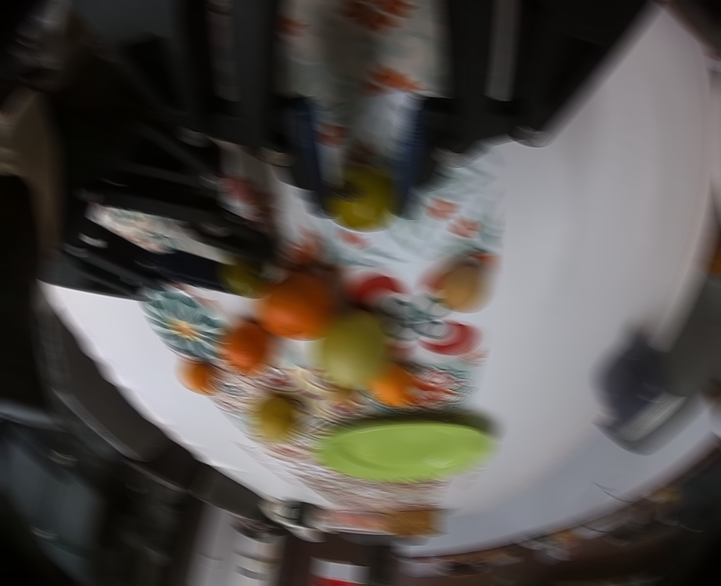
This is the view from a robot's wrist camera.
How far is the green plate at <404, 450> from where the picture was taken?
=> 30.2 centimeters
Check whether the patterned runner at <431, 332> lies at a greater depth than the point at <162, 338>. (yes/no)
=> No
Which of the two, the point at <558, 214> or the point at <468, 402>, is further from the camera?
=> The point at <468, 402>
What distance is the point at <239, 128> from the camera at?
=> 6.1 centimeters
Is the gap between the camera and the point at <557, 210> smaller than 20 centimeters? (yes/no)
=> Yes
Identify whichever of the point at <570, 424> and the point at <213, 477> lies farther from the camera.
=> The point at <213, 477>
